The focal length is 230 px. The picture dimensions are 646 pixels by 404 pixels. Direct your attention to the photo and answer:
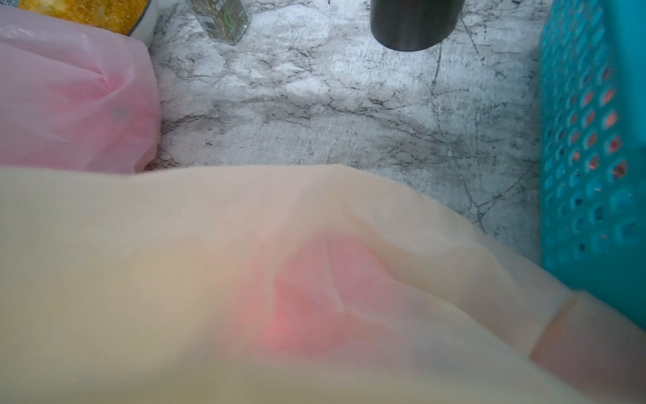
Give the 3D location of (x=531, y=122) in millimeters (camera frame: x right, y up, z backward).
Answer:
(163, 51, -169)

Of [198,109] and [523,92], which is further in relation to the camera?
[198,109]

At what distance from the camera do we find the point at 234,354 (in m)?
0.119

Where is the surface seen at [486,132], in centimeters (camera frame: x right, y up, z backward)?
(13.2, 4.5, -17.3)

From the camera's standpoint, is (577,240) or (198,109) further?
(198,109)

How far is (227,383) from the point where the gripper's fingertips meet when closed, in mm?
52

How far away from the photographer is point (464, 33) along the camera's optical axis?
206mm

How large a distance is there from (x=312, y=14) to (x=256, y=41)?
0.072 meters

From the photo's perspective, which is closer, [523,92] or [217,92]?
[523,92]

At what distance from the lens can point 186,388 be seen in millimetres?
63

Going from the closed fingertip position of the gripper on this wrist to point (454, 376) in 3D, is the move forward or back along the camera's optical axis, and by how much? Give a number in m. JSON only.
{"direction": "back", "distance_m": 0.034}

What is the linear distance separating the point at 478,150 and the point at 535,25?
0.129 m

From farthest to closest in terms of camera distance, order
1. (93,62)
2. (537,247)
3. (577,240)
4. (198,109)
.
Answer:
(198,109) > (93,62) > (537,247) > (577,240)

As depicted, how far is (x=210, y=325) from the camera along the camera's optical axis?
127 mm

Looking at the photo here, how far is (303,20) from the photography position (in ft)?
0.862

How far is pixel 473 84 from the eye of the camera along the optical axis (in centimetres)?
18.9

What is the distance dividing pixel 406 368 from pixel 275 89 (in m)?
0.236

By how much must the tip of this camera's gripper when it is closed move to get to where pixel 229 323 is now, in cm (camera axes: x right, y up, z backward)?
(-4.9, -1.8, -3.4)

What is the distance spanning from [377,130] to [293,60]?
0.411ft

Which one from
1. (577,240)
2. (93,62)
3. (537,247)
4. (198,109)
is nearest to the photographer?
(577,240)

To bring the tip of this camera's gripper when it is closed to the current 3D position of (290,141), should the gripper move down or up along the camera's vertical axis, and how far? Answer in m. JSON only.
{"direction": "up", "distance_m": 0.098}

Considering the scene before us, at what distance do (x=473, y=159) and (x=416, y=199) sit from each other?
2.13 inches

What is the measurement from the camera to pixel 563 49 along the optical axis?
0.481ft

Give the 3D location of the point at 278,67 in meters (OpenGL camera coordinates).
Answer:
(-0.039, 0.129, -0.246)

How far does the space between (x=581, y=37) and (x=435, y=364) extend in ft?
0.626

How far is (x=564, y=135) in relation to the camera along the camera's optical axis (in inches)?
5.12

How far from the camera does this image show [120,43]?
19.8 centimetres
